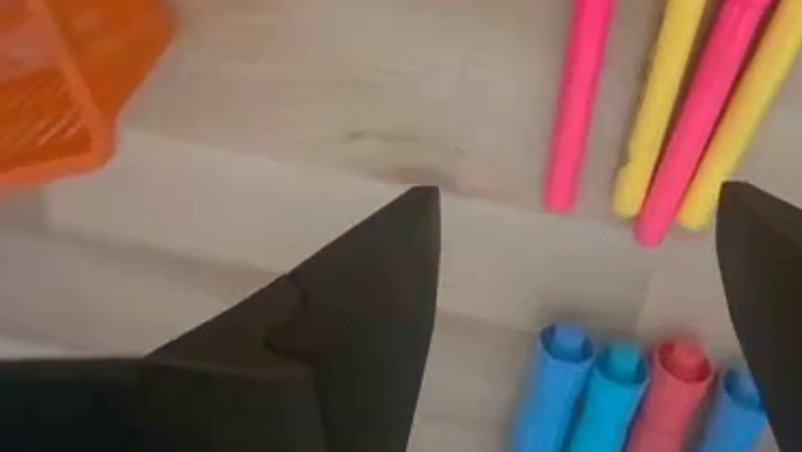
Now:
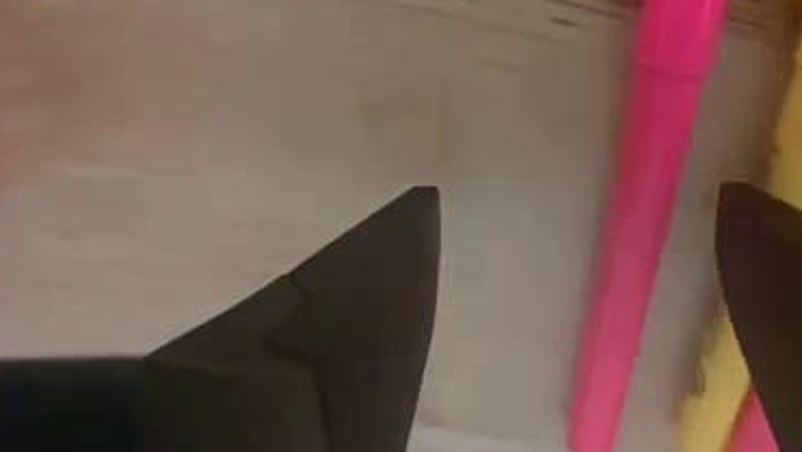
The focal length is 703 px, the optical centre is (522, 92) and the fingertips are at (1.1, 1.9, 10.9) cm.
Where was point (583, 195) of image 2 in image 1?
[556, 30]
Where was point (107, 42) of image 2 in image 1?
out of view
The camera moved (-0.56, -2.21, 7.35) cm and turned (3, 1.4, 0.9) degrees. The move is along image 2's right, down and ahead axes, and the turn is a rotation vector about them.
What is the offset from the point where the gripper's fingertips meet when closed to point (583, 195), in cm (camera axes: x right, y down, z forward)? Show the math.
In image 1: (556, 30)
Lens distortion: small
Without the rotation = (556, 30) rotated by (-3, -1.4, -0.9) degrees = (538, 67)
Shift in y = 67 − 195 = -128 px
Pixels from centre = 67 − 92 = -25 px
Depth = (focal length × move down − pixels from centre × move ahead) / shift = (703 × (-2.21) − (-25) × 7.35) / (-128) = (-1553.63 − (-183.75)) / (-128) = -1369.88 / (-128) = 10.7 cm
Right of the camera = (x − centre x) × depth / focal length = (583 − 522) × 10.7 / 703 = 0.9 cm
Down from the camera = (y − centre y) × depth / focal length = (195 − 92) × 10.7 / 703 = 1.6 cm
Offset = (right, down, depth) − fingertips = (0.9, 1.6, 10.7) − (1.1, 1.9, 10.9) = (-0.2, -0.3, -0.2) cm
If I closed now, would that point be between the fingertips? yes
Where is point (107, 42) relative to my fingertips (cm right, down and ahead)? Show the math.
In image 1: out of view, so can't triangulate
Depth ≈ 10.7 cm
Right of the camera = (x − centre x) × depth / focal length = (107 − 522) × 10.7 / 703 = -6.3 cm
Down from the camera = (y − centre y) × depth / focal length = (42 − 92) × 10.7 / 703 = -0.8 cm
Offset = (right, down, depth) − fingertips = (-6.3, -0.8, 10.7) − (1.1, 1.9, 10.9) = (-7.4, -2.7, -0.2) cm
If I closed now, would that point be between the fingertips? no
